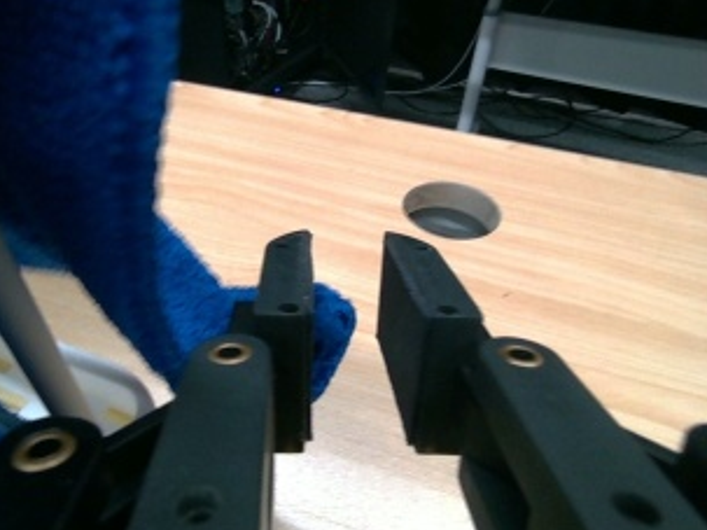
Next: the spot at pixel x=346, y=15 or the spot at pixel x=568, y=227, which is closer to the camera?
Options: the spot at pixel x=346, y=15 | the spot at pixel x=568, y=227
Answer: the spot at pixel x=568, y=227
How far away from the viewer does the spot at pixel x=691, y=248 sit?
Options: 6 centimetres | 3 centimetres | 26 centimetres | 13 centimetres
Answer: 26 centimetres
Camera-to-spot at pixel x=654, y=50 range?
Options: 69 centimetres | 440 centimetres | 238 centimetres | 129 centimetres
Answer: 129 centimetres
What's the distance from my viewpoint to the spot at pixel x=565, y=143?
Options: 309 centimetres | 163 centimetres | 86 centimetres | 45 centimetres
Answer: 163 centimetres
depth of the spot at pixel x=64, y=325
Options: 43 centimetres | 92 centimetres | 199 centimetres | 20 centimetres
Answer: 20 centimetres
Looking at this photo, what's the depth of the spot at pixel x=127, y=479?
Options: 10 centimetres | 15 centimetres | 6 centimetres
Answer: 6 centimetres
